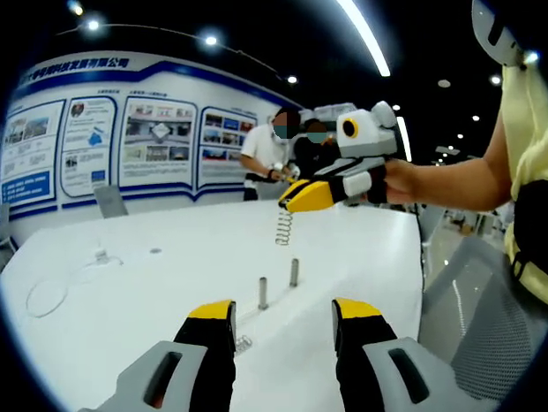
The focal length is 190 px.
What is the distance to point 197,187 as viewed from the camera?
232.6cm

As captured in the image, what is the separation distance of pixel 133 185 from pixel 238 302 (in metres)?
2.112

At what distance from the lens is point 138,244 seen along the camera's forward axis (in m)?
0.470

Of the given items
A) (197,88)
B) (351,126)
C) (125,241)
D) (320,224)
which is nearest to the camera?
(351,126)

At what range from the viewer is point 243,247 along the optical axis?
54.0 centimetres

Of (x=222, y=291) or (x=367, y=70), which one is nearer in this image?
(x=222, y=291)

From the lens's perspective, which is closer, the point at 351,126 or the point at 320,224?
the point at 351,126

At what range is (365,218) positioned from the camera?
3.388ft

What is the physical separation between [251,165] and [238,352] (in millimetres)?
1403

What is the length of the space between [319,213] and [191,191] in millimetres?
1799

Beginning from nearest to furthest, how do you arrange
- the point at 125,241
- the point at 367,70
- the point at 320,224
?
the point at 125,241 → the point at 320,224 → the point at 367,70

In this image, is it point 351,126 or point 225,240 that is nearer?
point 351,126

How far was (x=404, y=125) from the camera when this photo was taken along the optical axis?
353.3cm

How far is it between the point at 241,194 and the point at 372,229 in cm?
234.2

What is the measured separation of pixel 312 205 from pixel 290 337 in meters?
0.184

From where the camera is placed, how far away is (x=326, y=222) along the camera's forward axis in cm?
90.5

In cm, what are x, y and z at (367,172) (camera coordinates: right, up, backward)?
(10.3, 3.8, -18.7)

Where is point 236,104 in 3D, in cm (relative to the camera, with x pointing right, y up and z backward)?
(-56.9, 153.7, -251.1)

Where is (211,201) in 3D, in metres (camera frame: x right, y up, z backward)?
(-0.879, 0.073, -2.524)

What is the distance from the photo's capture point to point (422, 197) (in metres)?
0.225

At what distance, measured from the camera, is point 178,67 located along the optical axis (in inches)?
67.03

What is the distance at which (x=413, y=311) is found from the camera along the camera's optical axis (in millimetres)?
230

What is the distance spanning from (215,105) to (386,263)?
104.89 inches
